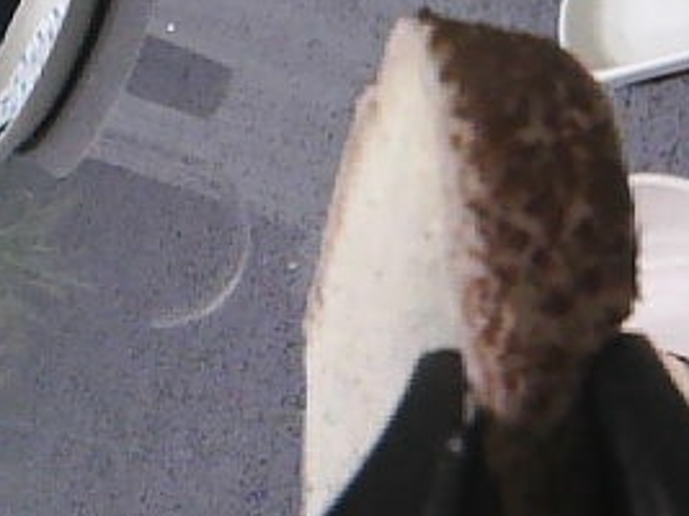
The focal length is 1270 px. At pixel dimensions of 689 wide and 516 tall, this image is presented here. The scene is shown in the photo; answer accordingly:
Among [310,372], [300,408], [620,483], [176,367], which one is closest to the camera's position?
[620,483]

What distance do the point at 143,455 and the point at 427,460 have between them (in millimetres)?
573

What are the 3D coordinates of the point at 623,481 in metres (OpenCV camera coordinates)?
(0.020, 0.016, 0.093)

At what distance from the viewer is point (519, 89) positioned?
4.25 inches

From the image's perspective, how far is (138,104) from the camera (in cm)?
87.0

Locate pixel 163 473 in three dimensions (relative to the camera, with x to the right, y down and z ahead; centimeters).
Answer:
(-8.0, 9.6, 62.0)

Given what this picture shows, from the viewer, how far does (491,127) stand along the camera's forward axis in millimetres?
105

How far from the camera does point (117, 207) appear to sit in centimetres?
83.6

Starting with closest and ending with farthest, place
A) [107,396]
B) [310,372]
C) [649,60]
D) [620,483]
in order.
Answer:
[620,483] < [310,372] < [649,60] < [107,396]

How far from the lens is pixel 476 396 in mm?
103

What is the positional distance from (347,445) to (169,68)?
0.716 meters

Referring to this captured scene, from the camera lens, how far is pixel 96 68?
1.003 m

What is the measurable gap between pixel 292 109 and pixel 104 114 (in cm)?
35.3

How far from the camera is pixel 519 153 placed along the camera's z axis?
10.4 cm

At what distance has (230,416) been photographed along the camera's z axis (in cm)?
57.0

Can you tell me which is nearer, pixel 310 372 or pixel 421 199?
pixel 421 199

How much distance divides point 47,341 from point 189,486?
318 millimetres

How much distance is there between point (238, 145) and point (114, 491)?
17.9 cm

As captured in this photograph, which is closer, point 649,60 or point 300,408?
point 649,60

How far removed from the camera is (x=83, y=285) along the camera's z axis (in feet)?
2.772

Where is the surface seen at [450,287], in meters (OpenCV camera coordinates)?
(0.009, 0.002, 0.105)

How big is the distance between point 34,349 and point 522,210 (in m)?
0.821

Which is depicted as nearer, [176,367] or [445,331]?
[445,331]
